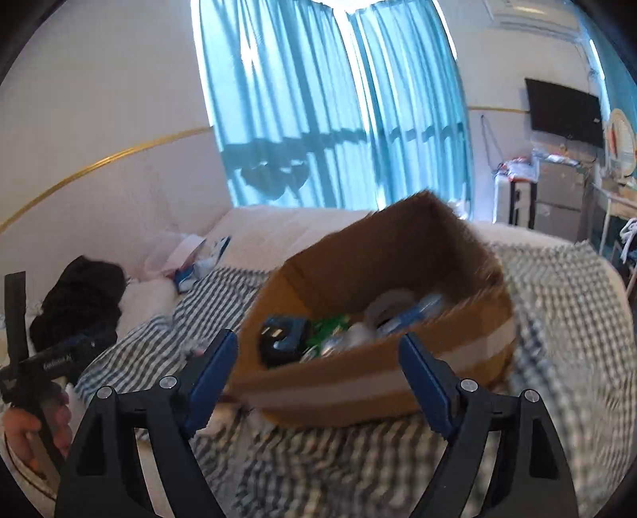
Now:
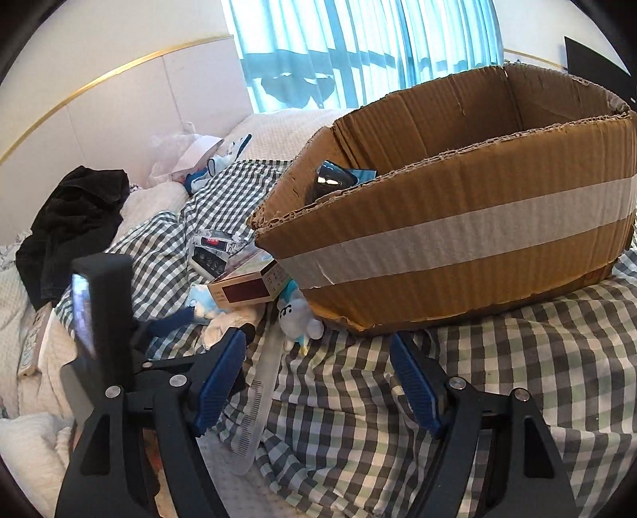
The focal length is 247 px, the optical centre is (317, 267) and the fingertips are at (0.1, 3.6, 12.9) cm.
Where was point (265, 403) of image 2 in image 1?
[239, 470]
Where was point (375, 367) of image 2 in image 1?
[310, 449]
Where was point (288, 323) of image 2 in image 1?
[252, 420]
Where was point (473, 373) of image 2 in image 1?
[358, 460]
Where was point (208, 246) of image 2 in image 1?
[195, 356]
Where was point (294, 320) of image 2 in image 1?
[257, 418]
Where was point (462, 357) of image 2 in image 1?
[356, 448]
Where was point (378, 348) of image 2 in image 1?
[312, 438]
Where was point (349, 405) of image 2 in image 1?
[293, 472]
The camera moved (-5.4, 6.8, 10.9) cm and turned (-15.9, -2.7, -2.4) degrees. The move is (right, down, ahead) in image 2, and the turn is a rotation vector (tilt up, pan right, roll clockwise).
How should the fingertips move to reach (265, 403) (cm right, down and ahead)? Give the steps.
Match in image 1: (239, 470)
Lens distortion: too large to triangulate
Depth ≈ 20.2 cm
Right of the camera ≈ -4.9 cm
Down from the camera ≈ 12.6 cm
Offset = (right, down, depth) - fingertips = (-4.9, 12.6, 20.2) - (0.1, 3.6, 12.9) = (-5.0, 9.0, 7.3) cm
Between the fingers? no
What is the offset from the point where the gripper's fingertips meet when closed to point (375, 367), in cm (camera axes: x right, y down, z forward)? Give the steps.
Match in image 1: (310, 449)
Lens distortion: too large to triangulate
Depth ≈ 19.9 cm
Right of the camera ≈ 5.1 cm
Down from the camera ≈ 8.7 cm
Offset = (right, down, depth) - fingertips = (5.1, 8.7, 19.9) - (0.1, 3.6, 12.9) = (5.0, 5.1, 7.0) cm
Between the fingers? no
